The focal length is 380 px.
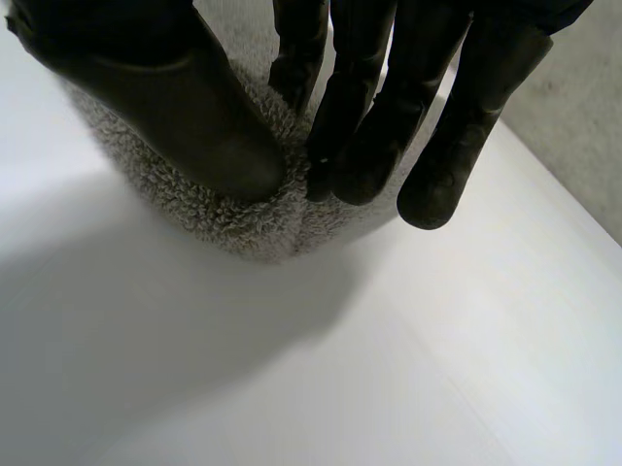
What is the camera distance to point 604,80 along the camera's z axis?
0.521 meters

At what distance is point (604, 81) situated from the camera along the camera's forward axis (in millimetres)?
521

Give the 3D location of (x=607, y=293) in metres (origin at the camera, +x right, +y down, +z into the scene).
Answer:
(0.303, 0.065, 0.383)

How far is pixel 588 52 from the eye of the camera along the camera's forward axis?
0.523 meters

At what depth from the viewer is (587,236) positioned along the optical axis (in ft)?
1.577

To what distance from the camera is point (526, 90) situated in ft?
1.894

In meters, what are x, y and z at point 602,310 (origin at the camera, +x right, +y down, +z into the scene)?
(0.267, 0.073, 0.344)

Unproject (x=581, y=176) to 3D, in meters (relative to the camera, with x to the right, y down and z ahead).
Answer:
(0.408, -0.080, 0.565)

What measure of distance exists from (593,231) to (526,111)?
206 millimetres

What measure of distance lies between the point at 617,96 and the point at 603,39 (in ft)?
0.260

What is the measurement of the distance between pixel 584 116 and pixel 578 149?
4.5 centimetres

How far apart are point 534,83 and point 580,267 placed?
1.062 ft

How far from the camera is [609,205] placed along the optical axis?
55.4 cm

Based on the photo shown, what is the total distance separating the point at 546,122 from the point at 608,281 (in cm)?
27.3

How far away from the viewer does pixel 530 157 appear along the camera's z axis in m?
0.565

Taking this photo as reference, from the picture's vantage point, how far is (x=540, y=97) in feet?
1.867

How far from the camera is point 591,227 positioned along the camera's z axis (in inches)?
20.48
